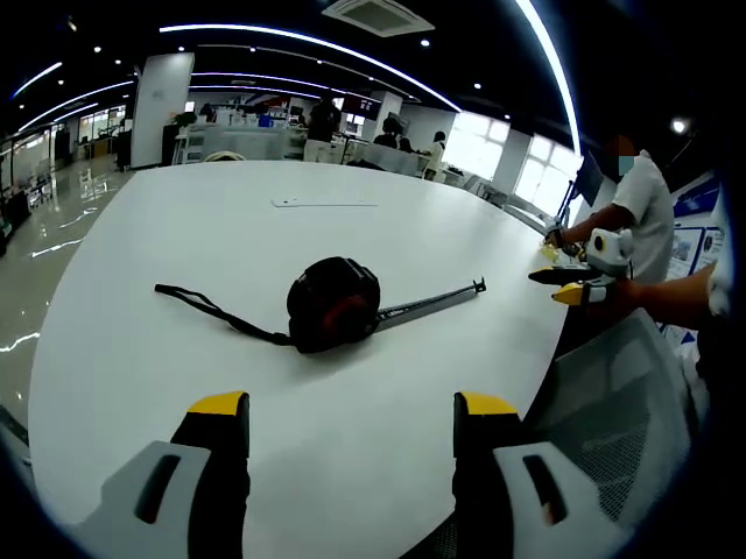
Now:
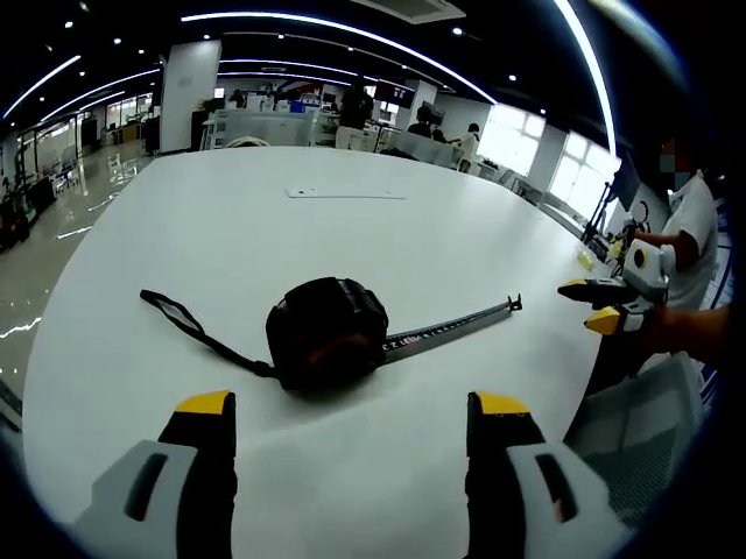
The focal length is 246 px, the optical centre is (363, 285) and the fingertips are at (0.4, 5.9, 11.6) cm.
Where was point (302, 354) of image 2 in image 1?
[319, 318]
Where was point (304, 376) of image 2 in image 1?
[318, 340]
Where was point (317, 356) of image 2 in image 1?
[330, 319]
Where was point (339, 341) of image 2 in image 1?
[349, 302]
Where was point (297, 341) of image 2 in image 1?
[316, 307]
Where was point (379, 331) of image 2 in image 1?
[375, 300]
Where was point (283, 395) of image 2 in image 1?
[299, 358]
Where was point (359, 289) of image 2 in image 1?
[359, 265]
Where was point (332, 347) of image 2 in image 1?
[343, 310]
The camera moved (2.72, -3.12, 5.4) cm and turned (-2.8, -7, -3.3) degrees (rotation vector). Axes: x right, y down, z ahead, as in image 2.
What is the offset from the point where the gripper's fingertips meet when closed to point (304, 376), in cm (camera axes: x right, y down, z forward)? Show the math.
Match in image 1: (318, 340)
Lens distortion: too large to triangulate
Depth ≈ 16.0 cm
Right of the camera ≈ -4.1 cm
Down from the camera ≈ 6.4 cm
From the fingertips = (right, down, depth) − fingertips = (-4.1, 6.4, 16.0) − (0.4, 5.9, 11.6) = (-4.5, 0.5, 4.4) cm
Between the fingers? no
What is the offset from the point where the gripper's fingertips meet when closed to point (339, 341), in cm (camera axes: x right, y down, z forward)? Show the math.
Match in image 1: (349, 302)
Lens distortion: small
Corrected for the turn = (349, 302) rotated by (2.8, 7, 3.3) degrees = (378, 290)
Shift in y = 290 − 341 = -51 px
Pixels from centre = 290 − 285 = 5 px
Depth = (focal length × move down − pixels from centre × move ahead) ÷ shift = (246 × (-3.12) − 5 × 5.4) ÷ (-51) = (-767.52 − 27) ÷ (-51) = -794.52 ÷ (-51) = 15.6 cm
Right of the camera = (x − centre x) × depth ÷ focal length = (339 − 363) × 15.6 ÷ 246 = -1.5 cm
Down from the camera = (y − centre y) × depth ÷ focal length = (341 − 285) × 15.6 ÷ 246 = 3.6 cm
From the fingertips = (right, down, depth) − fingertips = (-1.5, 3.6, 15.6) − (0.4, 5.9, 11.6) = (-1.9, -2.3, 4.0) cm
Between the fingers? no
